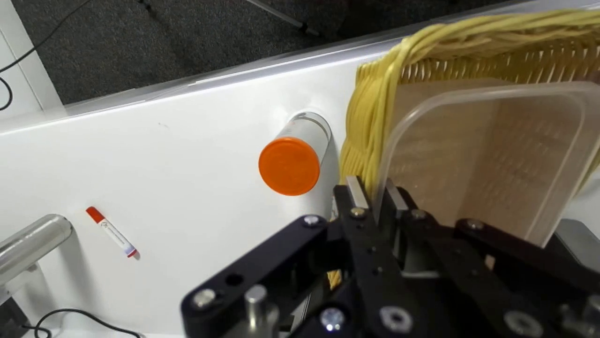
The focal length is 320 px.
<question>gripper aperture needed for the orange lid located at (288, 160) in inches?</question>
<answer>3.0 in.</answer>
